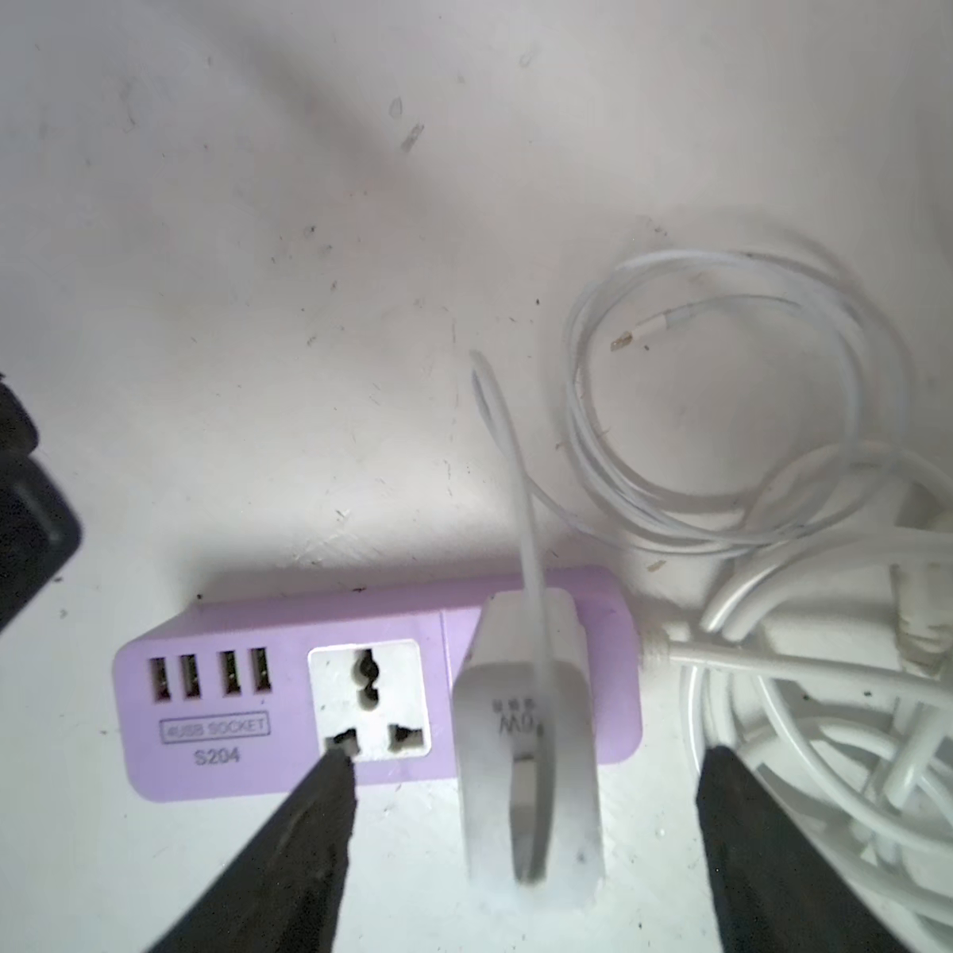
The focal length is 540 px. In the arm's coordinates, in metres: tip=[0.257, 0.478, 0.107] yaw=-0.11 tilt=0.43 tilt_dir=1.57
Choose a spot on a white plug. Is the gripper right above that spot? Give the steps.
White plug: at (499, 719)
Spot straight below the gripper: (528, 734)
Gap right in the image ≈ -0.006 m
Gap up in the image ≈ 0.002 m
Image right, in the arm's axes = (cos(yaw), sin(yaw)) = (cos(-0.11), sin(-0.11)) = (0.994, -0.110)
Image up, in the arm's axes = (-sin(yaw), cos(yaw)) = (0.110, 0.994)
Move = gap right · image right + gap up · image up = -0.006 · (0.994, -0.110) + 0.002 · (0.110, 0.994) = (-0.006, 0.003) m
Goal = tip + move = (0.257, 0.478) + (-0.006, 0.003) = (0.251, 0.481) m
Length of the move = √((-0.006)² + 0.003²) = 0.007 m
Lined up (within 0.02 m)? 0.007 < 0.02, so yes
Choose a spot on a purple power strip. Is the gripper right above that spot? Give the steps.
Purple power strip: at (260, 723)
Spot straight below the gripper: (528, 734)
Gap right in the image ≈ -0.083 m
Gap up in the image ≈ -0.024 m (as if seen from straight overhead; perspective puts the point's pixel above the landing spot)
Image right, in the arm's axes = (cos(yaw), sin(yaw)) = (cos(-0.11), sin(-0.11)) = (0.994, -0.110)
Image up, in the arm's axes = (-sin(yaw), cos(yaw)) = (0.110, 0.994)
Move = gap right · image right + gap up · image up = -0.083 · (0.994, -0.110) + (-0.024) · (0.110, 0.994) = (-0.085, -0.015) m
Goal = tip + move = (0.257, 0.478) + (-0.085, -0.015) = (0.172, 0.463) m
Length of the move = √((-0.085)² + (-0.015)²) = 0.086 m
Lined up (within 0.02 m)? 0.086 ≥ 0.02, so no
